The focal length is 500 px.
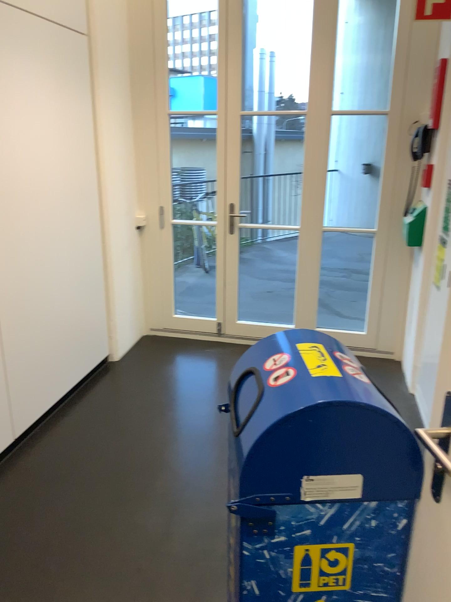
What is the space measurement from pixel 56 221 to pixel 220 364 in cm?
152

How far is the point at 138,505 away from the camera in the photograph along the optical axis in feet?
7.21

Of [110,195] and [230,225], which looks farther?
[230,225]

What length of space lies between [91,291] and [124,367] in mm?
606

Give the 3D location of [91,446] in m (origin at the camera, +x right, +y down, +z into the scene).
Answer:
(-0.70, 0.80, 2.61)

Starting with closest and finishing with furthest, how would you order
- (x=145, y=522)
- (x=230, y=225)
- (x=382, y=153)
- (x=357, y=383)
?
(x=357, y=383) < (x=145, y=522) < (x=382, y=153) < (x=230, y=225)

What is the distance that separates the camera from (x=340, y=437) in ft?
3.21

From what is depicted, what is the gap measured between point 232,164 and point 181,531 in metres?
2.47

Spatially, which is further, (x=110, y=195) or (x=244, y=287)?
(x=244, y=287)

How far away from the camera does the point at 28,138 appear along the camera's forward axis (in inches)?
97.6

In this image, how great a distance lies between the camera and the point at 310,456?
99 cm

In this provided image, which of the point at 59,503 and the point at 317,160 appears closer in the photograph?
the point at 59,503

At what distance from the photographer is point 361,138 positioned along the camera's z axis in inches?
134

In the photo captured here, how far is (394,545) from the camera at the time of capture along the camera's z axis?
1063mm

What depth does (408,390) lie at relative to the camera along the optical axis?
3207 millimetres

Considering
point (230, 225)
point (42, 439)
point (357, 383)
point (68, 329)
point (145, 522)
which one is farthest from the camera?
point (230, 225)

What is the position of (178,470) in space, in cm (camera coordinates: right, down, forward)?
(-23, 86, 244)

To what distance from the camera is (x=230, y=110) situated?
3.49 metres

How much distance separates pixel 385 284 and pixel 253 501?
2845 millimetres

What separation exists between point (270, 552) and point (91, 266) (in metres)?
2.54

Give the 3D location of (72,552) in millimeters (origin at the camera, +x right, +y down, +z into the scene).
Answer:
(-593, 1008, 1949)

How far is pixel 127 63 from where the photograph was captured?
3.35 m

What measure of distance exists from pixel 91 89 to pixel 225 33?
1.00 m
